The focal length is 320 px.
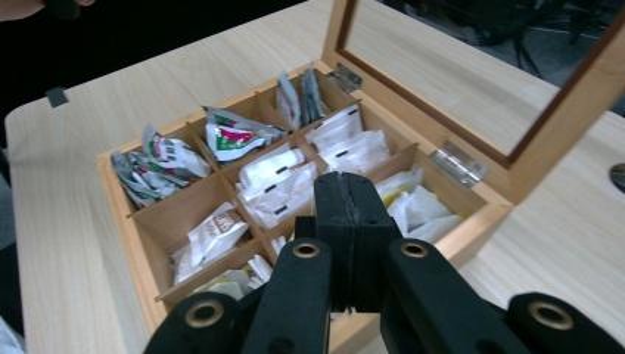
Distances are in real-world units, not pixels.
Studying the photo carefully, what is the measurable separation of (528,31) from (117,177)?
201.9 cm

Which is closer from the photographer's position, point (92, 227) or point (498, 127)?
point (498, 127)

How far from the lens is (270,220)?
0.220 metres

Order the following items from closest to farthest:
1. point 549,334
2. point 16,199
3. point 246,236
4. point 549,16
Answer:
point 549,334 < point 246,236 < point 16,199 < point 549,16

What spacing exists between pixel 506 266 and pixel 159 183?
0.949 ft

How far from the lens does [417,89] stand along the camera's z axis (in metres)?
0.413

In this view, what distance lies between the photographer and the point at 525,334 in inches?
2.12

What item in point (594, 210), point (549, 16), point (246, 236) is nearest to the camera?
point (246, 236)

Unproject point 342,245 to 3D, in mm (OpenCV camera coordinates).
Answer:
(8, 17, 81)

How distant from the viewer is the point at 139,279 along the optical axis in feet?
0.641

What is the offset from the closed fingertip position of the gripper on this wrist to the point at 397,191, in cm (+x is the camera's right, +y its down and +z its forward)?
(5.6, 0.4, 13.0)

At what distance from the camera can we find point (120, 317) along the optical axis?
255 mm

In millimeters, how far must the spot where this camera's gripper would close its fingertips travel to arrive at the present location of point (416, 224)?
128

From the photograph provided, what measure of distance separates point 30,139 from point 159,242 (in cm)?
29.0

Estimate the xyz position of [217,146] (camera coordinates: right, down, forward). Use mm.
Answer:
(-83, -26, 281)

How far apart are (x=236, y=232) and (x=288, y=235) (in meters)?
0.037

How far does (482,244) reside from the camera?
243mm

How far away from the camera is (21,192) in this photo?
0.344 m

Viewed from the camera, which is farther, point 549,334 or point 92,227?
point 92,227

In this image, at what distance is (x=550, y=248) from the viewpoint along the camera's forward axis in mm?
269

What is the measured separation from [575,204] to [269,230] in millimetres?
286

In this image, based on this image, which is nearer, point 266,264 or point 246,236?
point 266,264

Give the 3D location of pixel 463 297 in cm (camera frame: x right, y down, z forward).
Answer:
(2.7, 2.2, 5.7)

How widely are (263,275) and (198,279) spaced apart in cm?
3.9

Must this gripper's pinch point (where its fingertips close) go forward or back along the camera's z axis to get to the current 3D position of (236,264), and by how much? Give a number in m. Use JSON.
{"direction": "forward", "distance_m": 0.092}

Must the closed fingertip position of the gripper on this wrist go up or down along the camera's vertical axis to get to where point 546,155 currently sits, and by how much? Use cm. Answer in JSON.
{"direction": "up", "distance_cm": 1.9}

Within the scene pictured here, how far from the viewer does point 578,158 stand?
328 millimetres
